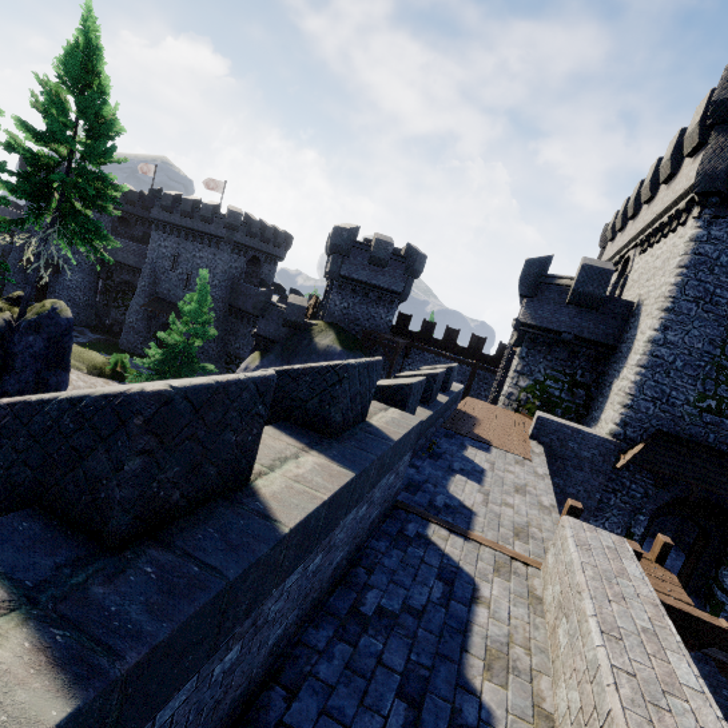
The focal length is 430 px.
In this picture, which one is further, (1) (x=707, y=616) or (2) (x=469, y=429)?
(2) (x=469, y=429)

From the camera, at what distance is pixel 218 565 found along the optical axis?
2555 millimetres

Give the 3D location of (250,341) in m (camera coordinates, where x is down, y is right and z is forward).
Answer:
(-2.31, -11.75, 44.49)

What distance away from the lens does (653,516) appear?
1576cm

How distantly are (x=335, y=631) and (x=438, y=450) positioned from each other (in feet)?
24.7

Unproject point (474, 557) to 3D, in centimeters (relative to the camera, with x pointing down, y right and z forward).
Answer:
(311, 178, 675)

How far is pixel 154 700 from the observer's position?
6.89ft

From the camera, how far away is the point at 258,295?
3178 centimetres

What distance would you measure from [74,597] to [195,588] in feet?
1.85

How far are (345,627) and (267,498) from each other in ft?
7.27

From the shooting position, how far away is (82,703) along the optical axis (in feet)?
5.34

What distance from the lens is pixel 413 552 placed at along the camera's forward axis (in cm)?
641

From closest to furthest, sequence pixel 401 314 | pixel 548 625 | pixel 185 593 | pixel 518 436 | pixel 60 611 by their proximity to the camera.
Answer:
pixel 60 611
pixel 185 593
pixel 548 625
pixel 518 436
pixel 401 314

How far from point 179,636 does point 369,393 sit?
4288 millimetres

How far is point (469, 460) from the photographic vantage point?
38.2 ft

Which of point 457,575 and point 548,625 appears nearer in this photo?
point 548,625

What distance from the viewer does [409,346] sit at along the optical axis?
32990 millimetres

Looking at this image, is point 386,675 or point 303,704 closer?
point 303,704

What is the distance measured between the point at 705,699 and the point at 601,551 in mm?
2365

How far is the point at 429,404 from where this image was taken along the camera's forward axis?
12.0m

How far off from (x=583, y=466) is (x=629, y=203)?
56.0ft

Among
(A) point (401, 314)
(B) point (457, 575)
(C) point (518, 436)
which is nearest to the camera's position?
(B) point (457, 575)

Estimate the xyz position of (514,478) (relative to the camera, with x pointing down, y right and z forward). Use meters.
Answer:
(3.05, 4.00, 11.21)
